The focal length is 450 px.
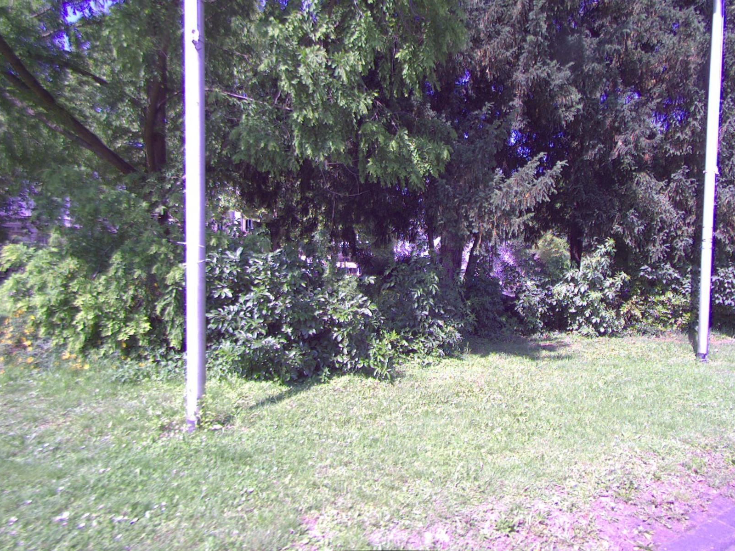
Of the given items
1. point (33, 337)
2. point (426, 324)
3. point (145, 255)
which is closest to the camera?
point (145, 255)

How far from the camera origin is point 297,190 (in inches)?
429

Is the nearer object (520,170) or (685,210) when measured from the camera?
(520,170)

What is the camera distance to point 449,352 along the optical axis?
6.92m

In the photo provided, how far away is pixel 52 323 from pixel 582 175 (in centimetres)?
963

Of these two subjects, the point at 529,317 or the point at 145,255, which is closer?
the point at 145,255

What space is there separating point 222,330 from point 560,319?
8.22 m

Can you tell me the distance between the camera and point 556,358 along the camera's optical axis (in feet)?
22.5

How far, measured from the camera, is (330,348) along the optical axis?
5.51 meters

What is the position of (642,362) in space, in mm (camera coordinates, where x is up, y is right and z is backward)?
(-1237, 4068, -6465)

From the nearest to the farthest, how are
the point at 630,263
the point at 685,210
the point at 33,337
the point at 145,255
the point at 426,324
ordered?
the point at 145,255 < the point at 33,337 < the point at 426,324 < the point at 685,210 < the point at 630,263

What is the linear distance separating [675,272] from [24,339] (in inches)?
447

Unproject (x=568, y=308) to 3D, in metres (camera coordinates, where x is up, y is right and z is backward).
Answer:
(-0.70, 4.47, -9.84)

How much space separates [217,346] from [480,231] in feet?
11.5

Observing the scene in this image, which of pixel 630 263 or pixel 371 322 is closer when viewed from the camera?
pixel 371 322

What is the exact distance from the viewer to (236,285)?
17.6 ft

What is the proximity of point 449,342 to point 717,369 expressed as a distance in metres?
3.70

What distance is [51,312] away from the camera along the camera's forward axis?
533 centimetres

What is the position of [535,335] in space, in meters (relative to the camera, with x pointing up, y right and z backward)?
(-1.27, 3.71, -9.78)

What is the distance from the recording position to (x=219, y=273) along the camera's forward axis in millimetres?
5178

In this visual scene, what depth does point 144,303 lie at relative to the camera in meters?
5.29

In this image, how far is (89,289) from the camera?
5111 mm

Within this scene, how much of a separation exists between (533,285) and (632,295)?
2149mm
